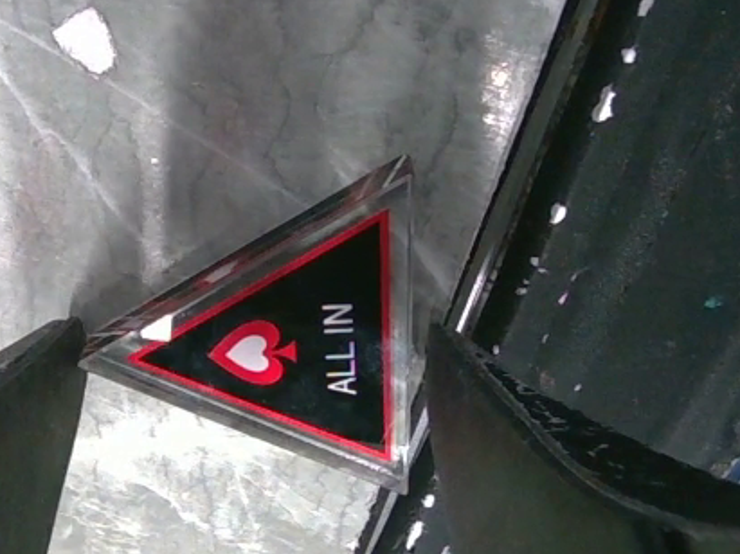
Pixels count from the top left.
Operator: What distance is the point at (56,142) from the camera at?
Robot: 127 mm from the camera.
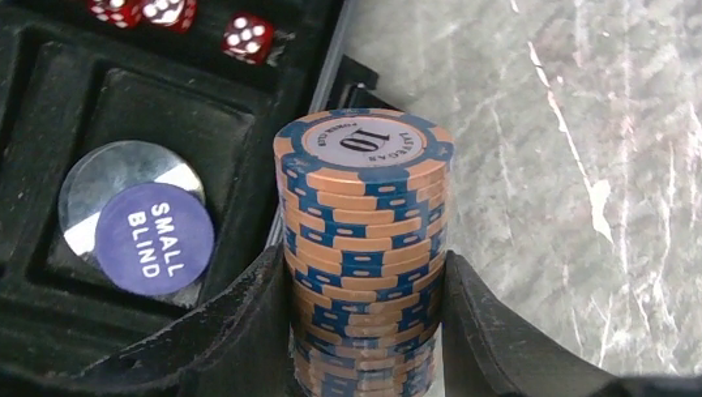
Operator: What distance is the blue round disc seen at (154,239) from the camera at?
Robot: 243 mm from the camera.
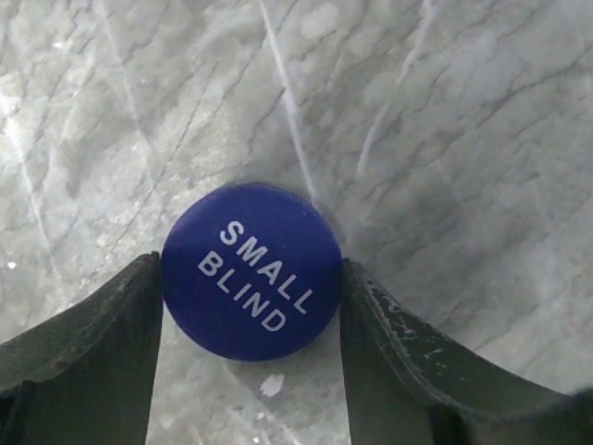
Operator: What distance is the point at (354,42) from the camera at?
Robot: 140 mm from the camera.
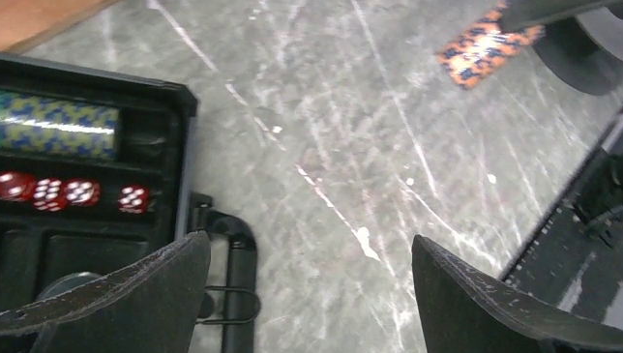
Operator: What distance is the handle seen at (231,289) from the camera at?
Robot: 307 mm from the camera.
